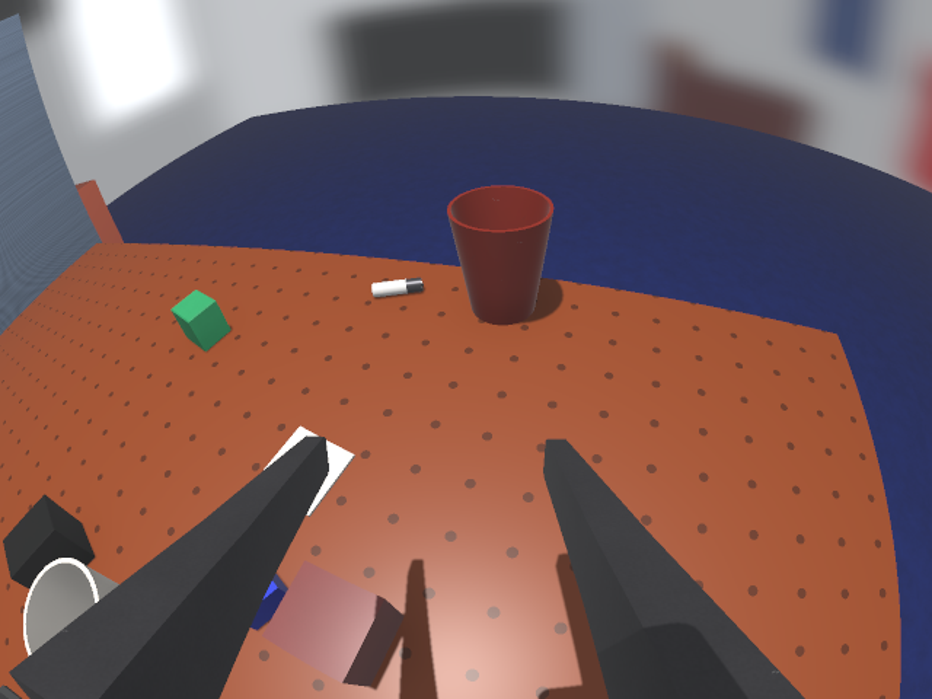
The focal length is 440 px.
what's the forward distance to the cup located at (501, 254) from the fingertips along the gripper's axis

19.6 cm

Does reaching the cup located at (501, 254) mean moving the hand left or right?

right

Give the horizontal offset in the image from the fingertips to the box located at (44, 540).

left by 29.9 cm

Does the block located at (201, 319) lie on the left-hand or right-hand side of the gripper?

left

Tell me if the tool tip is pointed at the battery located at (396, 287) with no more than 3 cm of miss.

no

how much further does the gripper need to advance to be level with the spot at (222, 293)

34.0 cm

